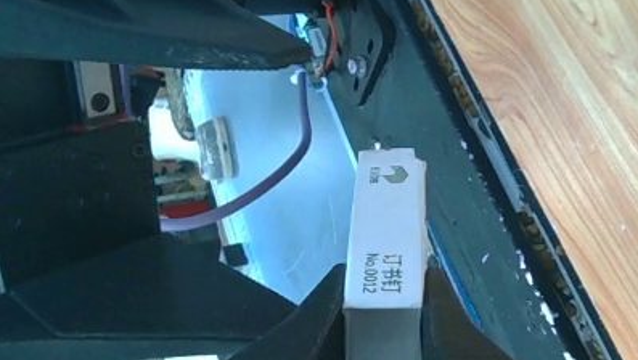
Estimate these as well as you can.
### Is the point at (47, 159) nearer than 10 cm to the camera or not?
No

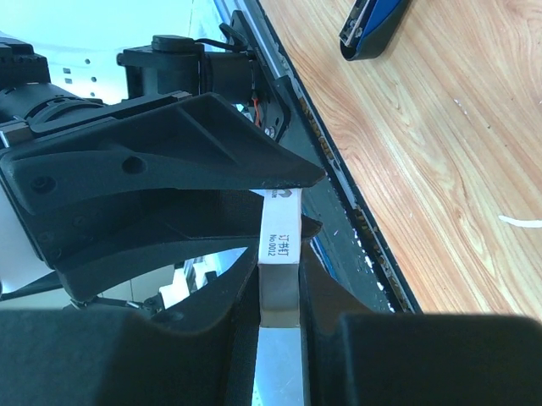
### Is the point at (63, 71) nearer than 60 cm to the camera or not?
Yes

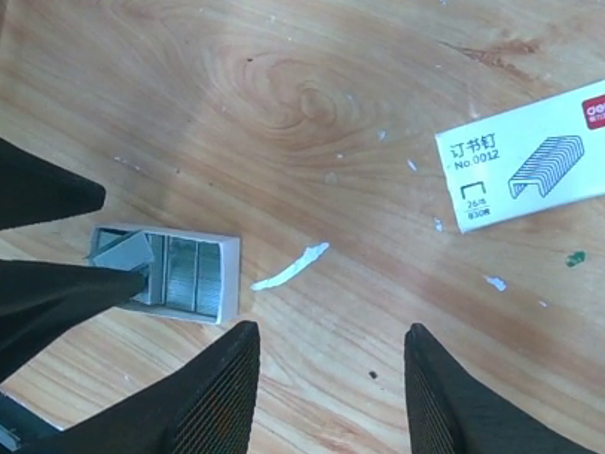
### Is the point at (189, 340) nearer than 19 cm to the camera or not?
No

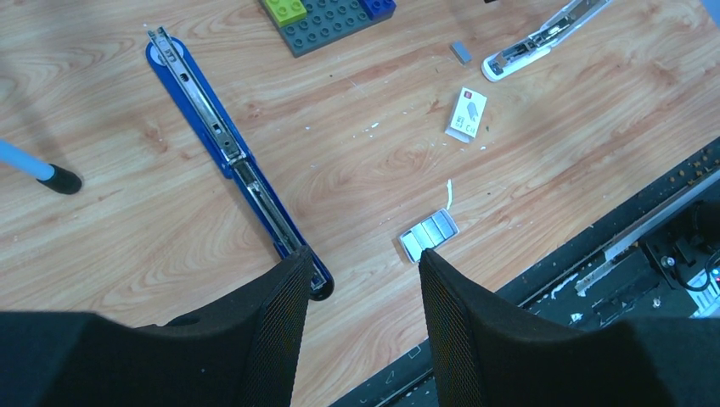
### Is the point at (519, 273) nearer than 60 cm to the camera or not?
Yes

